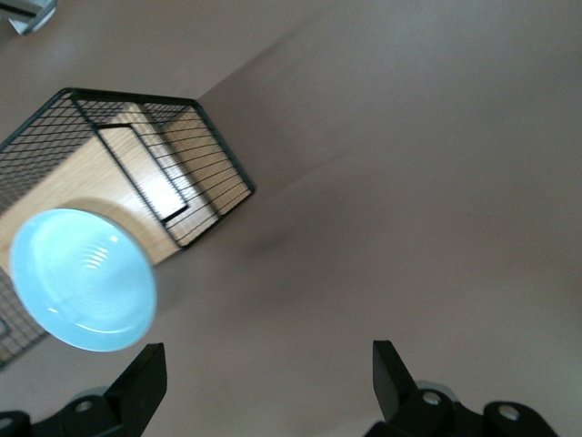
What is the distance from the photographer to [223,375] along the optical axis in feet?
2.10

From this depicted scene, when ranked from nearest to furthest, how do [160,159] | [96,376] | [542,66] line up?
[160,159]
[542,66]
[96,376]

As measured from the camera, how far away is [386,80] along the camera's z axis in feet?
1.50

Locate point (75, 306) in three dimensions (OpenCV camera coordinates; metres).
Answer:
(-0.271, 0.107, 0.433)

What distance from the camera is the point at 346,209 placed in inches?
20.33

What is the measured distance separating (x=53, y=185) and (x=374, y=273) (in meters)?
0.44

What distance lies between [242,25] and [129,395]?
0.47m

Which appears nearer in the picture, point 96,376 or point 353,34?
point 353,34

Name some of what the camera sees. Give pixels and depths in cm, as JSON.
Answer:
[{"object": "plate", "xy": [82, 278], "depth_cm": 42.1}]

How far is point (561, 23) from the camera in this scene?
41.0 centimetres

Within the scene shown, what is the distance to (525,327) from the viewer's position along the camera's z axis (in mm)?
524

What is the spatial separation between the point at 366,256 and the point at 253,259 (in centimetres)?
17.6

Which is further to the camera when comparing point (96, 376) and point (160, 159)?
point (96, 376)

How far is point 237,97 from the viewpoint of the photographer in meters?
0.49

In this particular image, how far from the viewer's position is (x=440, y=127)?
464 millimetres

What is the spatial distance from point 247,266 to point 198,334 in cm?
16.8

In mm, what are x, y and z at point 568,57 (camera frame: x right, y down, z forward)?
(330, -194, 419)

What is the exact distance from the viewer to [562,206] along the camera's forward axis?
467mm
